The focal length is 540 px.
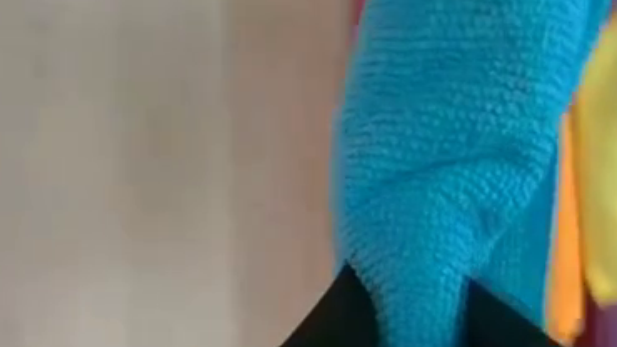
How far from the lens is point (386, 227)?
0.084 metres

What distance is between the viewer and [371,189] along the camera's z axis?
0.088 meters

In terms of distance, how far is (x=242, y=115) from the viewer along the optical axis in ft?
0.810

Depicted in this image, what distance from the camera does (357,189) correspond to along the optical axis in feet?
0.293

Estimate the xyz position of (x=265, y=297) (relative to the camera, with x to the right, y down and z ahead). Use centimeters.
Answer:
(-1.9, 5.8, 25.3)

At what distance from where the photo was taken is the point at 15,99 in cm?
20.7

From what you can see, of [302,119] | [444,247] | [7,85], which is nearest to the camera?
[444,247]

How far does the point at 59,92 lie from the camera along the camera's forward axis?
0.214 metres

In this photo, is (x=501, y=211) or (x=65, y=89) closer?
(x=501, y=211)

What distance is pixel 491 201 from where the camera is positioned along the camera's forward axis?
8.7cm

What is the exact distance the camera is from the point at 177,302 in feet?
0.769

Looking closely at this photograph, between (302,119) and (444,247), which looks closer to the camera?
(444,247)

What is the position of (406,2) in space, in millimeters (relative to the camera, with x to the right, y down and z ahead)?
(17, -30, 95)

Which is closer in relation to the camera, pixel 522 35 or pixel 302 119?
pixel 522 35

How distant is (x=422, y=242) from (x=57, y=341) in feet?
0.596

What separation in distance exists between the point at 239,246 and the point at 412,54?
170mm

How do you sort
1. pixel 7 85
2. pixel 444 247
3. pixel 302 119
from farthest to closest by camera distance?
pixel 302 119 > pixel 7 85 > pixel 444 247

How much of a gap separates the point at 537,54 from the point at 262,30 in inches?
6.92

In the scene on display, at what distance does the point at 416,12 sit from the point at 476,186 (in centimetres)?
3.2

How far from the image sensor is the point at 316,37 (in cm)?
26.3

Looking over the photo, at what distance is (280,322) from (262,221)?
0.049 metres

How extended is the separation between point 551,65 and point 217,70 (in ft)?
0.565

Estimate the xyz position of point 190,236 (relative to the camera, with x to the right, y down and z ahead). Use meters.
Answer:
(-0.050, 0.027, 0.237)
